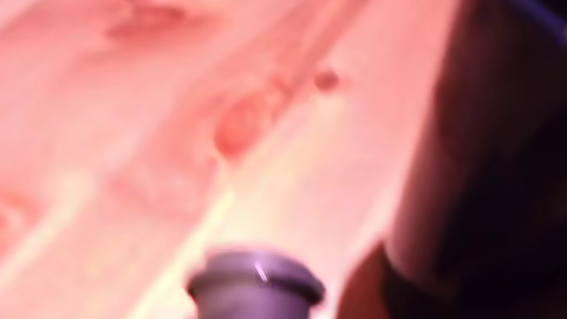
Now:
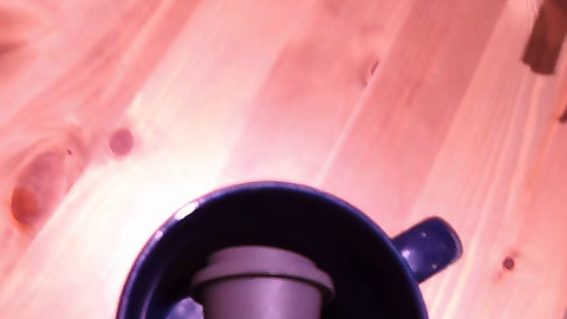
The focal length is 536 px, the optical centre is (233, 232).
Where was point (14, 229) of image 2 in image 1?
[219, 159]
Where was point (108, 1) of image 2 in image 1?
out of view
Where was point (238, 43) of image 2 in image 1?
out of view
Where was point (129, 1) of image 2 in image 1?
out of view
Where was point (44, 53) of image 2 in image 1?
[237, 21]
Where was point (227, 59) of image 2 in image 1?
[429, 12]
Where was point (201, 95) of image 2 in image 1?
[408, 40]
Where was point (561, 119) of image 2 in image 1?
out of view
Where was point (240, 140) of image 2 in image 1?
hidden
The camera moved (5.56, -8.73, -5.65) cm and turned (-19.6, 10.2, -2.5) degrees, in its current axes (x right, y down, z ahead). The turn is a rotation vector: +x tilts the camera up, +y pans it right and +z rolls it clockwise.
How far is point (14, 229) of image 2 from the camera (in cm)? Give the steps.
In image 1: (219, 159)
Lens distortion: small
Corrected for the turn = (219, 159) rotated by (19.6, -10.2, 2.5) degrees = (122, -53)
Disparity in y = -53 - 229 = -282 px
Pixels from centre = -53 - 232 = -285 px
Depth = (focal length · move down - pixels from centre · move ahead) / disparity = (536 · (-8.73) - (-285) · (-5.65)) / (-282) = (-4679.28 - 1610.25) / (-282) = -6289.53 / (-282) = 22.3 cm
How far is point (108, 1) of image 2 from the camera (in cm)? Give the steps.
In image 1: out of view, so can't triangulate
Estimated depth ≈ 26.1 cm
